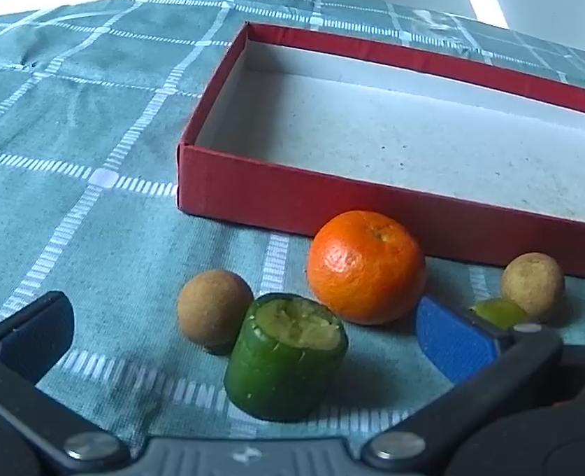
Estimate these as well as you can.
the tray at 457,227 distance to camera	21 cm
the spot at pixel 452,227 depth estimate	21 cm
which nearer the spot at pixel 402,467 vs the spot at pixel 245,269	the spot at pixel 402,467
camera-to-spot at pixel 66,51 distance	34 cm
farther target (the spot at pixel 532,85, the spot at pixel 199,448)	the spot at pixel 532,85
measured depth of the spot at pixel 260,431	15 cm
